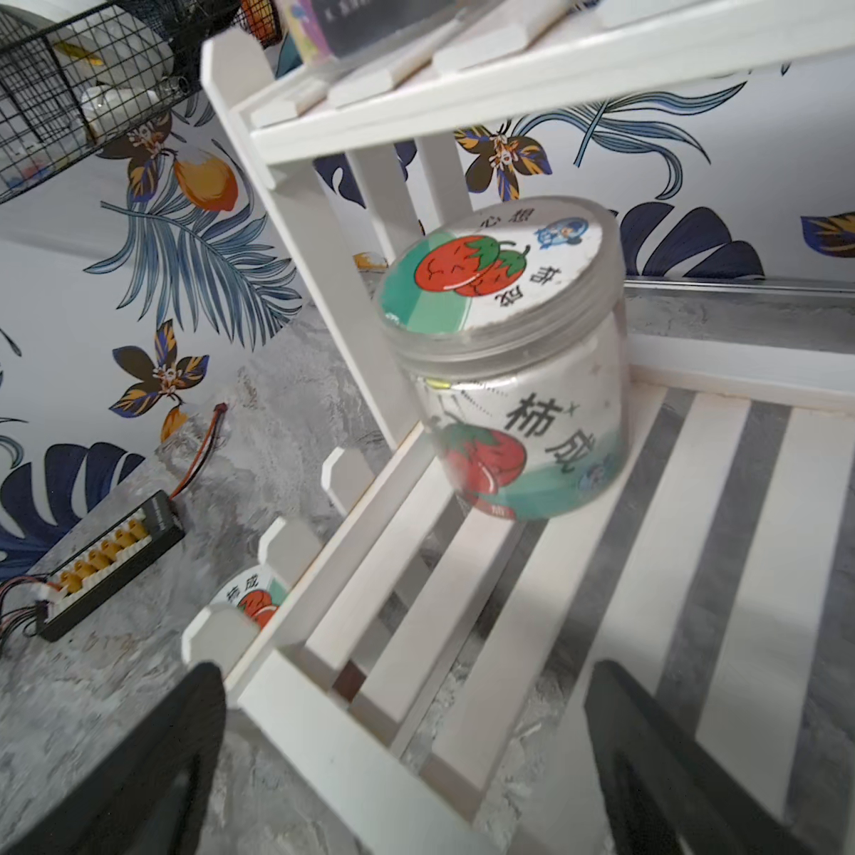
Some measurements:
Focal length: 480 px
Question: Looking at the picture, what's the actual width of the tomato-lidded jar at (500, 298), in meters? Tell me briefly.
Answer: The width of the tomato-lidded jar at (500, 298) is 0.069m.

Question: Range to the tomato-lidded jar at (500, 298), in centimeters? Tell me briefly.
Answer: The camera sees the tomato-lidded jar at (500, 298) at a depth of 14.4cm.

